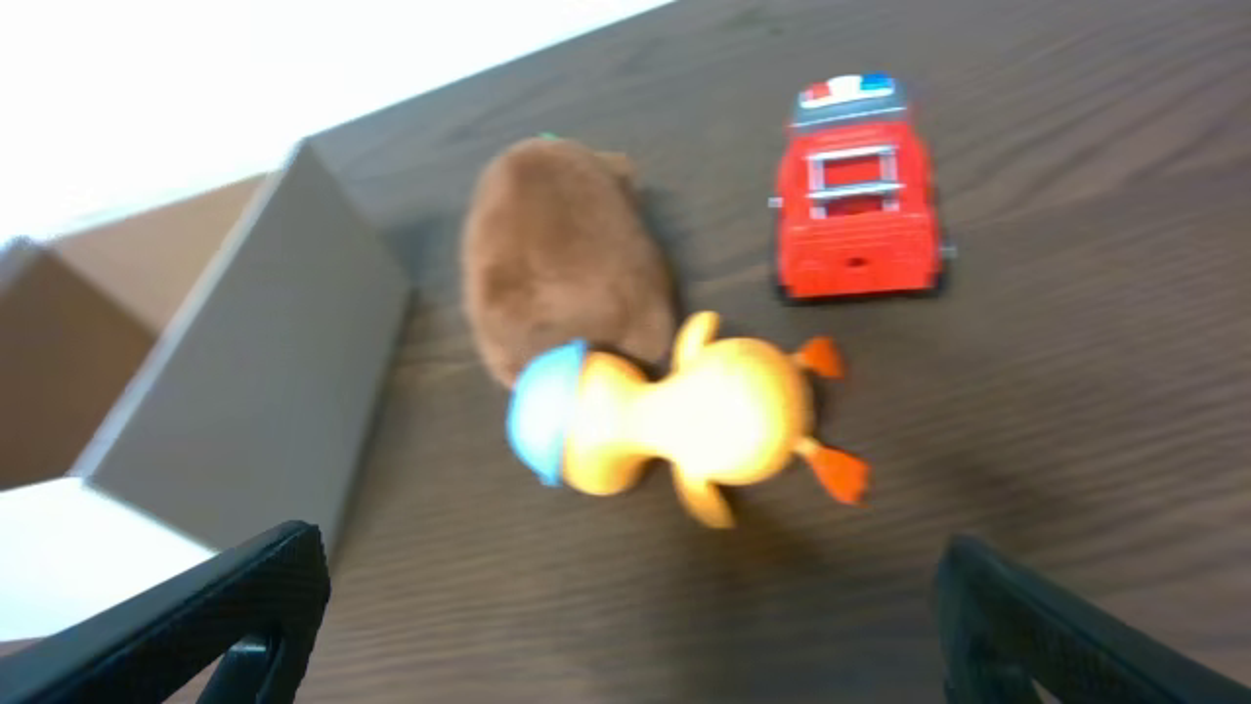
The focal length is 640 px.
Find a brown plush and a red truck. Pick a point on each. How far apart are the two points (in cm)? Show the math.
Brown plush: pixel (561, 263), depth ≈ 24.1 cm
Red truck: pixel (862, 247), depth ≈ 23.1 cm
Difference across the image ≈ 11.1 cm
Depth difference = 24.1 − 23.1 = 1.0 cm
Straight-line distance = √(difference across the image² + depth difference²) = √(11.1² + 1.0²) = 11.1 cm
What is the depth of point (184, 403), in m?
0.20
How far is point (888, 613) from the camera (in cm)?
18.4
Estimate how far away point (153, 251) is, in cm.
35.1
